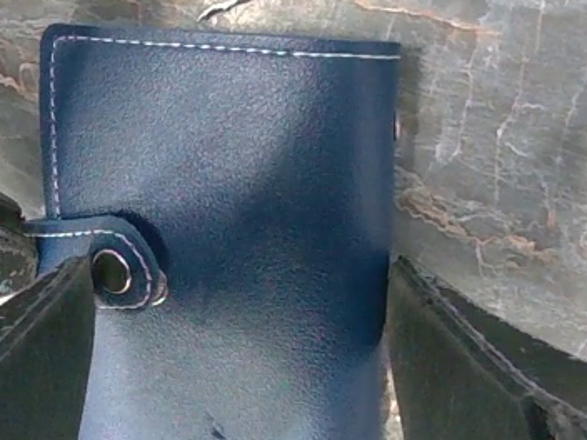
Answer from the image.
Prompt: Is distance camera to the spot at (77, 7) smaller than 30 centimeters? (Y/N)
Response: Y.

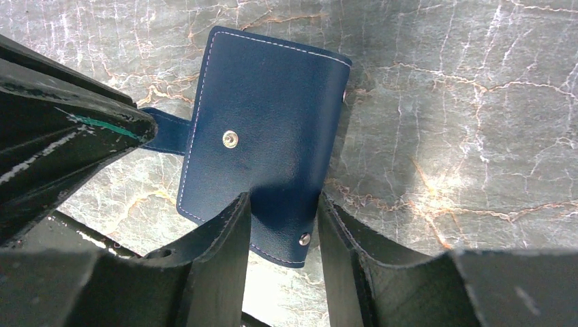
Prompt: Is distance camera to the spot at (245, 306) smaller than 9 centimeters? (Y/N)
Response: N.

